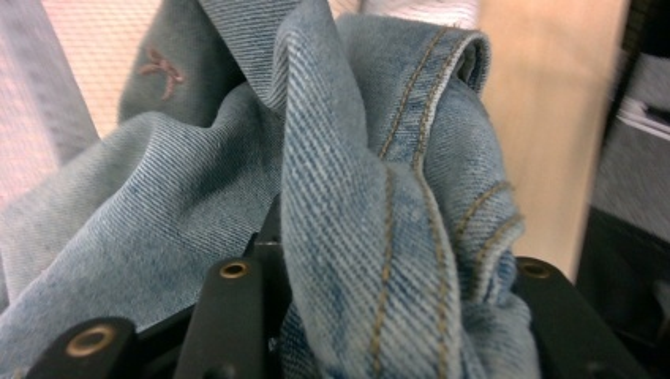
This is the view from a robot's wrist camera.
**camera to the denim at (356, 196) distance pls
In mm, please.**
The camera is 64 millimeters from the denim at (356, 196).

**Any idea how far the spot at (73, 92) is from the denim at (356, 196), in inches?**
It's about 8.5 inches.

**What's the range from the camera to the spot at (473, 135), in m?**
Depth: 0.080 meters.

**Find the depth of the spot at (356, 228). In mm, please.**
That's 61 millimeters.

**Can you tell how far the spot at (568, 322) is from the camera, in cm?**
Looks like 6.0 centimeters.

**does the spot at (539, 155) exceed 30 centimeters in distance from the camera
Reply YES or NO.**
NO

